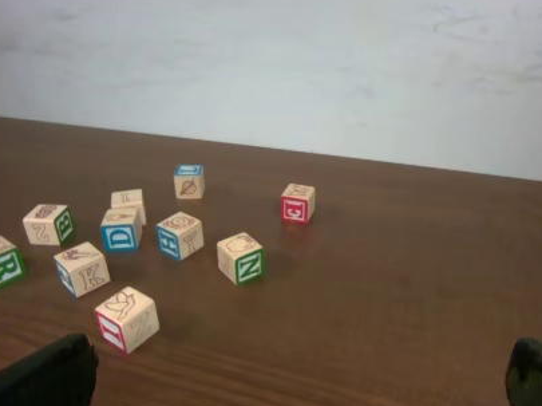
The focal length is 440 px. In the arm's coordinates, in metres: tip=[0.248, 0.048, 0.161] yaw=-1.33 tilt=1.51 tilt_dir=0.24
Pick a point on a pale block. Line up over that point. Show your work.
Pale block: at (129, 322)
Spot straight below the gripper: below the picture
Offset right in the picture: about -0.116 m
Offset up in the picture: about 0.156 m
Picture right, in the arm's axes = (cos(yaw), sin(yaw)) = (cos(-1.33), sin(-1.33)) = (0.238, -0.971)
Picture up, in the arm's axes = (-sin(yaw), cos(yaw)) = (0.971, 0.238)
Move = offset right * picture right + offset up * picture up = -0.116 * (0.238, -0.971) + 0.156 * (0.971, 0.238) = (0.124, 0.150) m
Goal = tip + move = (0.248, 0.048) + (0.124, 0.150) = (0.372, 0.198) m
Length of the move = sqrt(0.124^2 + 0.150^2) = 0.195 m
Lined up before the move (within 0.02 m)? 0.195 >= 0.02, so no
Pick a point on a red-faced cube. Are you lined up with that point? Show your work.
Red-faced cube: at (297, 196)
Spot straight below the gripper: below the picture
Offset right in the picture: about -0.002 m
Offset up in the picture: about 0.341 m
Picture right, in the arm's axes = (cos(yaw), sin(yaw)) = (cos(-1.33), sin(-1.33)) = (0.238, -0.971)
Picture up, in the arm's axes = (-sin(yaw), cos(yaw)) = (0.971, 0.238)
Move = offset right * picture right + offset up * picture up = -0.002 * (0.238, -0.971) + 0.341 * (0.971, 0.238) = (0.331, 0.083) m
Goal = tip + move = (0.248, 0.048) + (0.331, 0.083) = (0.579, 0.131) m
Length of the move = sqrt(0.331^2 + 0.083^2) = 0.341 m
Lined up (within 0.02 m)? 0.341 >= 0.02, so no
